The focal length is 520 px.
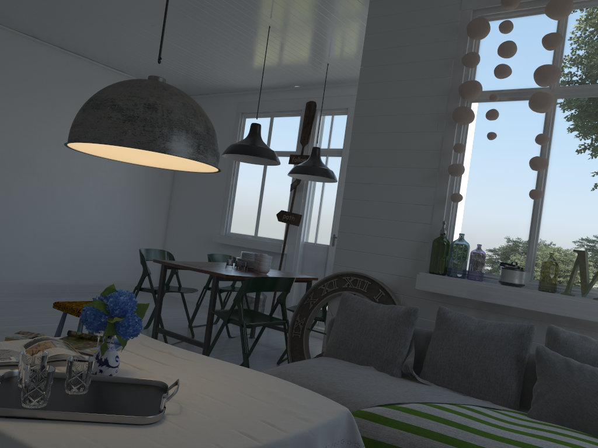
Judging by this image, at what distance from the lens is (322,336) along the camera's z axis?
7.19 metres

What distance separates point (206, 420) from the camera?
68.1 inches

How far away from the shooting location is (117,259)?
8.87 metres

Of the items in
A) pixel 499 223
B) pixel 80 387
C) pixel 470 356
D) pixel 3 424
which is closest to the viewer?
pixel 3 424

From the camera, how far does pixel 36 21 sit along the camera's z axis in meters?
6.70

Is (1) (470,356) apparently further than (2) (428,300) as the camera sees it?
No

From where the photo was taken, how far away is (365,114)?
4545 mm

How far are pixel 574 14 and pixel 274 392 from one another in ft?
11.1

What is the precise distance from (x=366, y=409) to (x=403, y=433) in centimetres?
25

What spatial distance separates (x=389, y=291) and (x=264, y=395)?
2258 millimetres

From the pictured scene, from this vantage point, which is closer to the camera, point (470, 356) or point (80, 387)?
point (80, 387)

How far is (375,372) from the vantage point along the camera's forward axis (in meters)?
3.43

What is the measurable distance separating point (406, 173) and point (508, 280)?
1.21 m

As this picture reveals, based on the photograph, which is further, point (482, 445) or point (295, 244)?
point (295, 244)

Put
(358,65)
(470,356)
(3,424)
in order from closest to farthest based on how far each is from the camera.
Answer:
(3,424)
(470,356)
(358,65)

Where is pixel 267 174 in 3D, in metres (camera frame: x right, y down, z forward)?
(-0.51, -0.95, 8.35)

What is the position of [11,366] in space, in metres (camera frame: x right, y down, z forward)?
(-1.12, 0.52, 2.02)

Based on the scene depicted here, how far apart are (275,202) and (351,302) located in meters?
4.53

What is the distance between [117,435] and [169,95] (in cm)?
116

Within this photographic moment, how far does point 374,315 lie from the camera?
3.66 meters

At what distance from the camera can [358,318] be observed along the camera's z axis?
3713mm

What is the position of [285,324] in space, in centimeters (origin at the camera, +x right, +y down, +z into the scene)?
(-13, 87, 491)

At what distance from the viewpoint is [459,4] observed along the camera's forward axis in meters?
4.12
